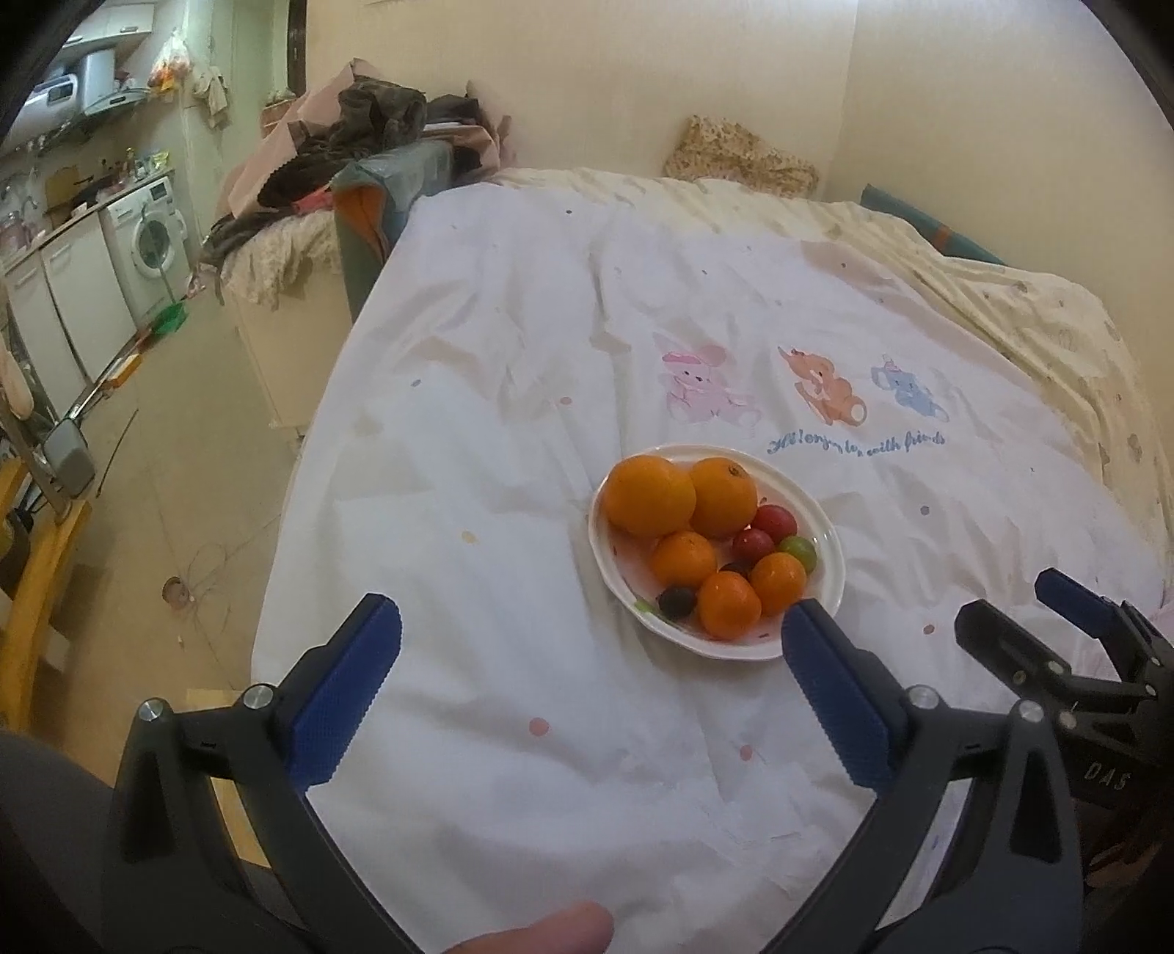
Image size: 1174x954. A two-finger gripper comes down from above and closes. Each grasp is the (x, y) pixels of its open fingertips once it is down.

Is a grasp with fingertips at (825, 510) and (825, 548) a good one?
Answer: No

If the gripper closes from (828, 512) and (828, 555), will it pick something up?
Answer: No

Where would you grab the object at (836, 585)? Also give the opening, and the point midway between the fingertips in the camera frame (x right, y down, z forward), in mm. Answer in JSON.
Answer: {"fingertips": [[804, 531], [850, 534]], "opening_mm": 45, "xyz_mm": [191, 49, 326]}

